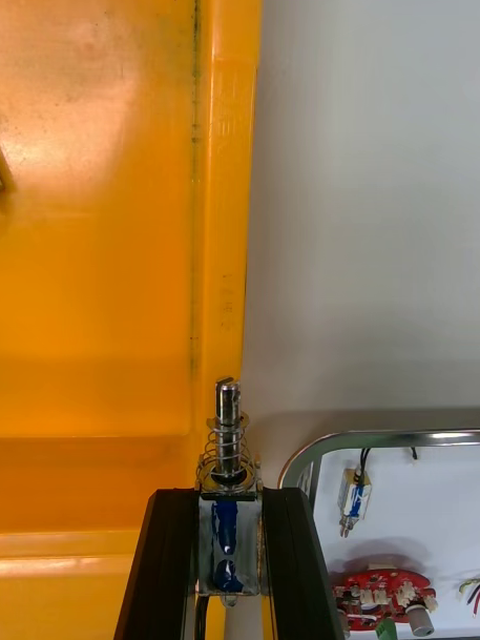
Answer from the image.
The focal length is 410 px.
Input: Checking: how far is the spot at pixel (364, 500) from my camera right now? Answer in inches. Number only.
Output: 10.8
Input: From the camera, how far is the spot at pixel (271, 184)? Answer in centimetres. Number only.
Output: 21.2
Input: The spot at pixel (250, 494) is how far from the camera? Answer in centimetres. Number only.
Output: 9.5
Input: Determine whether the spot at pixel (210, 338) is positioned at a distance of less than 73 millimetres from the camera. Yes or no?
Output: no
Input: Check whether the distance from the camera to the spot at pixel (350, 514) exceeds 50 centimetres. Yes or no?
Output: no
